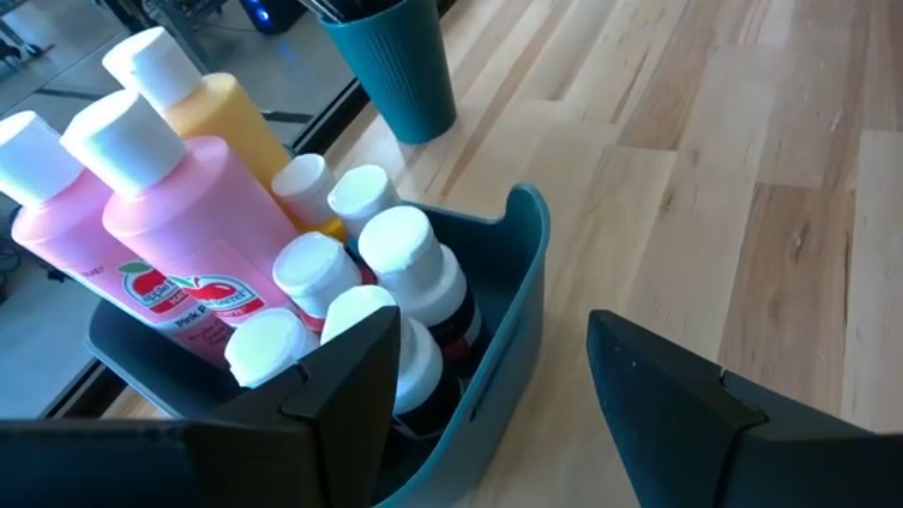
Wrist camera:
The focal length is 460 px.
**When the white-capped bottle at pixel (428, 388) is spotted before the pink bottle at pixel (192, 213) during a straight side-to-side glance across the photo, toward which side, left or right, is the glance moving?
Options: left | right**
left

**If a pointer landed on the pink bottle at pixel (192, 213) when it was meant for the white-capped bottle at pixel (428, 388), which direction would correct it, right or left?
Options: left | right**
right

